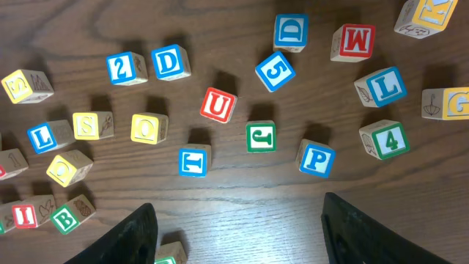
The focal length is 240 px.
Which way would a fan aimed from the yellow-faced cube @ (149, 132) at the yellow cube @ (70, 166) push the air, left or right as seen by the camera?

left

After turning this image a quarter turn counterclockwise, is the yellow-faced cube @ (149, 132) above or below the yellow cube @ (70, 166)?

above

